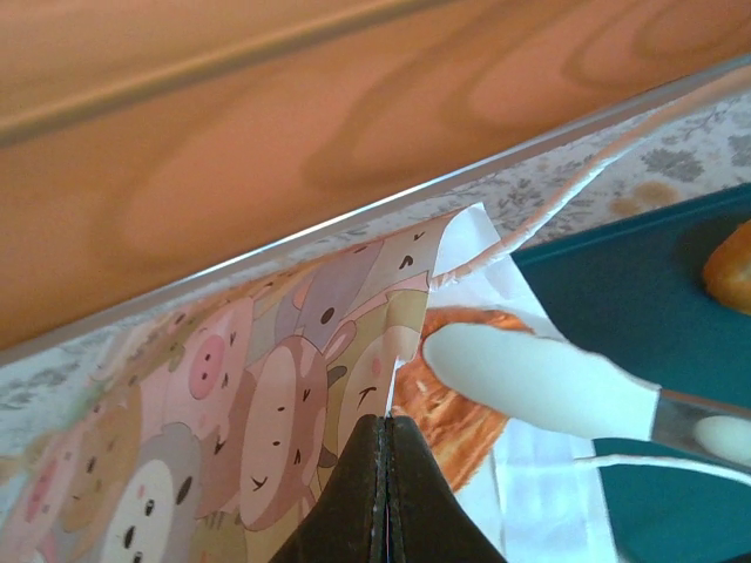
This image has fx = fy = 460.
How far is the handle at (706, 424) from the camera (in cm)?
14.8
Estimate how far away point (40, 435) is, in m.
0.375
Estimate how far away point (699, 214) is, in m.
0.440
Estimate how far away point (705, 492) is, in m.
0.288
